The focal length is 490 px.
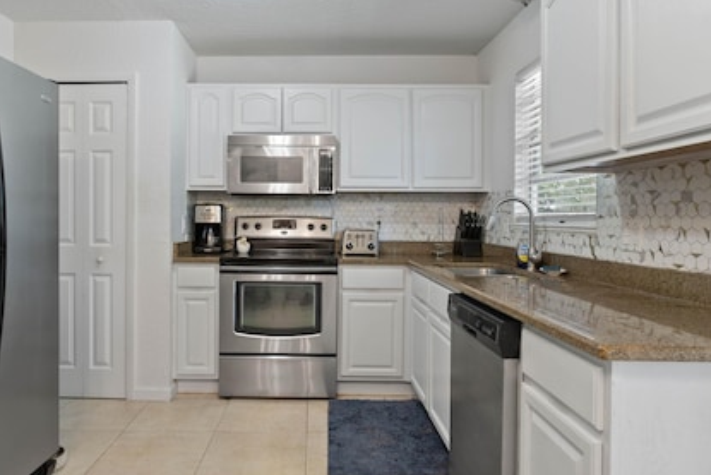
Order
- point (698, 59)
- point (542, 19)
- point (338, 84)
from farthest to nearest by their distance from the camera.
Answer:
point (338, 84) → point (542, 19) → point (698, 59)

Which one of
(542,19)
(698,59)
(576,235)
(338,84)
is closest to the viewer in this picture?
(698,59)

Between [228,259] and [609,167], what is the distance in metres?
2.17

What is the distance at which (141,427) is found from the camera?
8.78 ft

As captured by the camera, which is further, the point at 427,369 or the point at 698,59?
the point at 427,369

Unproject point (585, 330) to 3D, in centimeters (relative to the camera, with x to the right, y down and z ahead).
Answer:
(54, 22, 123)

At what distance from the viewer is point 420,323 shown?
2.94 meters

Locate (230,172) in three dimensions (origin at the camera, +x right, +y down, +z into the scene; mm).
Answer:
(-892, -461, 3371)

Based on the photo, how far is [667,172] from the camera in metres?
1.88

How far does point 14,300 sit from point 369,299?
200 centimetres

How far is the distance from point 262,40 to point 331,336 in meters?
2.08

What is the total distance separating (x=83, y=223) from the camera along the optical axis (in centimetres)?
303

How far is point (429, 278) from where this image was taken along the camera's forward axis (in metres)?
2.70

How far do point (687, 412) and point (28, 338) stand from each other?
215cm

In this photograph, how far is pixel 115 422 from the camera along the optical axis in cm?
273

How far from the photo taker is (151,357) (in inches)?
121

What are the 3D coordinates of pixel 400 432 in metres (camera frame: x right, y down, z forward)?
(0.23, 1.05, 2.71)

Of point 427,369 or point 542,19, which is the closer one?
point 542,19

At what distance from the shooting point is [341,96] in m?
3.44

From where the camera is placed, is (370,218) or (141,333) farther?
(370,218)

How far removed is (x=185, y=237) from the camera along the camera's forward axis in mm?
3399

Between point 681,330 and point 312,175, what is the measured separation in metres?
2.49

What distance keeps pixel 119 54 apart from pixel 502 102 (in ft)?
8.22
